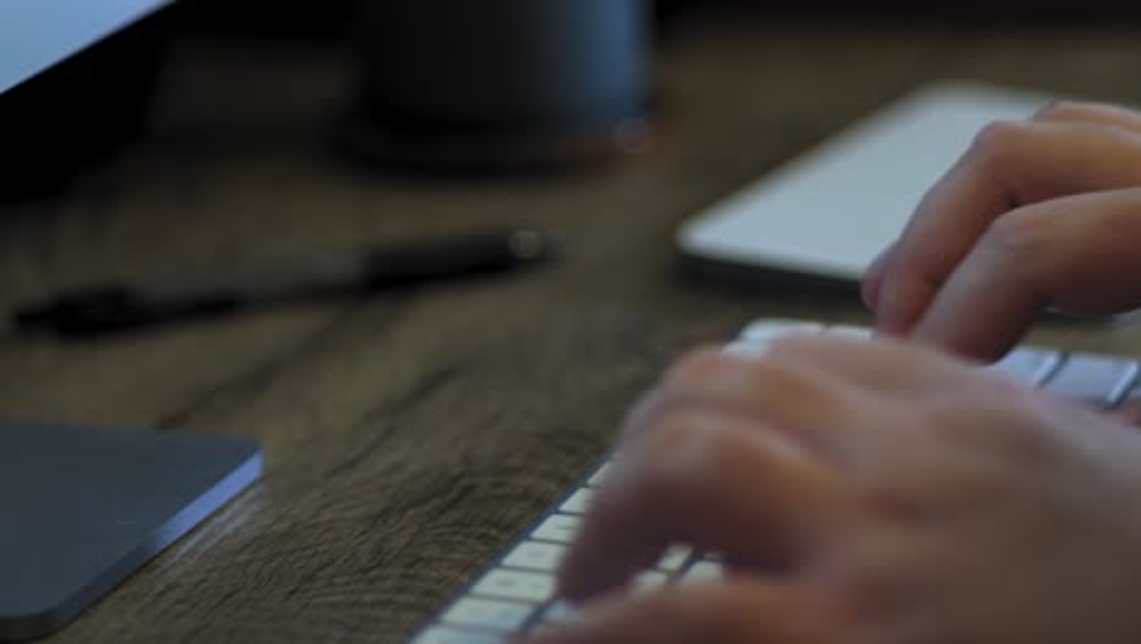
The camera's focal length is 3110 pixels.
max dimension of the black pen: 133mm.
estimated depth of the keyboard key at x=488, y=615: 544mm.
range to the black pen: 768mm.
